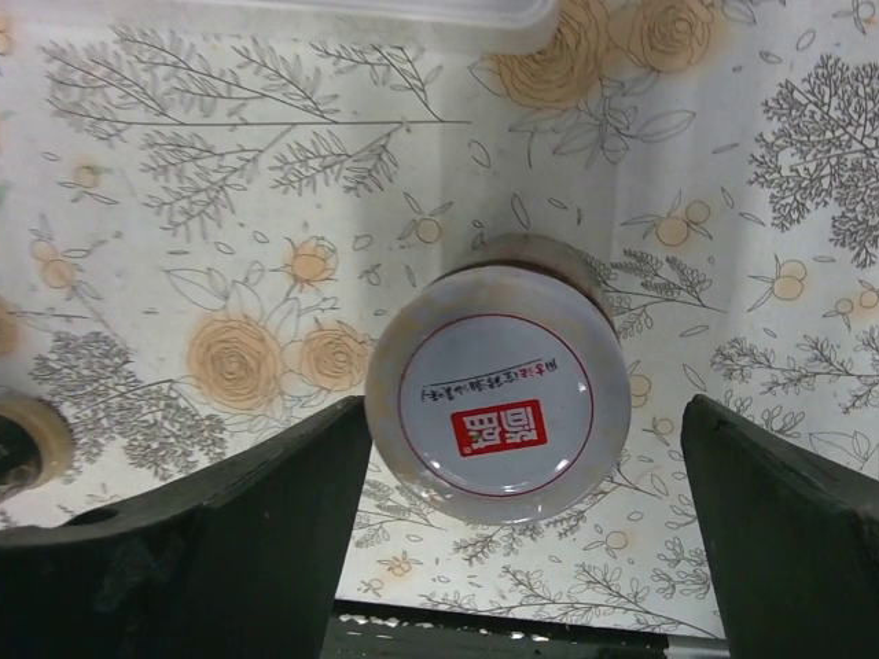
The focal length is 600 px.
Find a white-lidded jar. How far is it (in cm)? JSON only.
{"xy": [495, 390], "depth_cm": 13.1}
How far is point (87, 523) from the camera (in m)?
0.075
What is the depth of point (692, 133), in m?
0.206
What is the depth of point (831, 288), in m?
0.217
